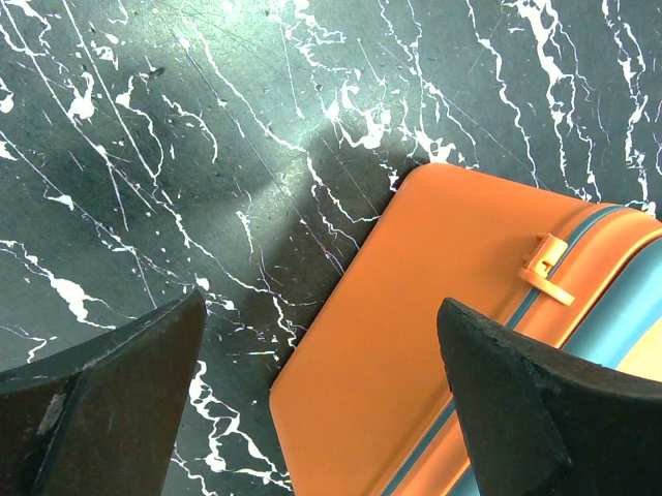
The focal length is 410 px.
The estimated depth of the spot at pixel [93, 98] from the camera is 18.7 centimetres.
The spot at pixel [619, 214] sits 14.4 centimetres from the camera.
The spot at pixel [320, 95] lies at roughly 22.3 centimetres from the camera.
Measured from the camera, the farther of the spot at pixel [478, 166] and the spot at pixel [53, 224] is the spot at pixel [478, 166].
